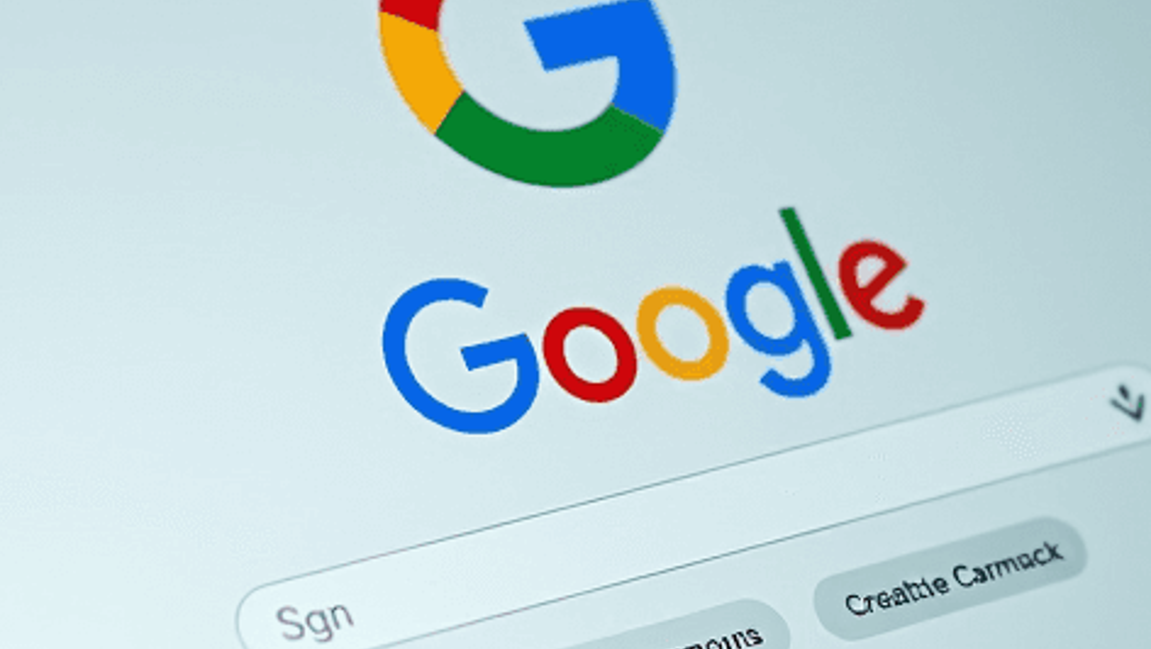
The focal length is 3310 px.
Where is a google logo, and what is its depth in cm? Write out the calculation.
Pixel: (659, 311)
Endpoints: (388, 367), (922, 301)
Span in the image = sqrt((922 - 388)^2 + (367 - 301)^2) = 538 px
Physical span ≈ 5.5 cm
Depth = focal length * physical span / span in the image = 3310 * 5.5 / 538 = 33.8 cm
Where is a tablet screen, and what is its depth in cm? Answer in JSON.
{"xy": [476, 267], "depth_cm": 33.5}
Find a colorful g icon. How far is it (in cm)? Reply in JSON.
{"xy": [554, 52], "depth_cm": 34.8}
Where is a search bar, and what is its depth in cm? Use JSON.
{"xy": [693, 516], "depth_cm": 33.2}
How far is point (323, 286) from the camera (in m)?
0.330
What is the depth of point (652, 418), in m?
0.334
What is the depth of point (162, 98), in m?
0.333
